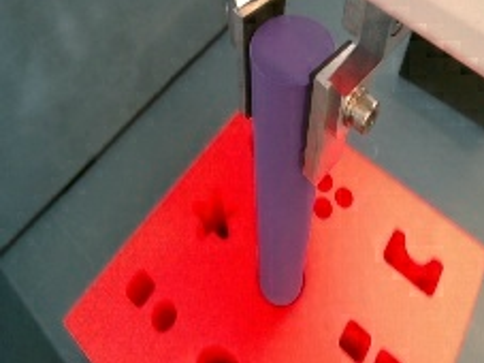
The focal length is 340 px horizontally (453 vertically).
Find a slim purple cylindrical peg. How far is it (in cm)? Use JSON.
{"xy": [284, 52], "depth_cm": 12.4}
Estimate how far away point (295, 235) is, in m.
0.178
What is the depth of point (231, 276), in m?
0.250
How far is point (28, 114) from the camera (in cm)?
31.5
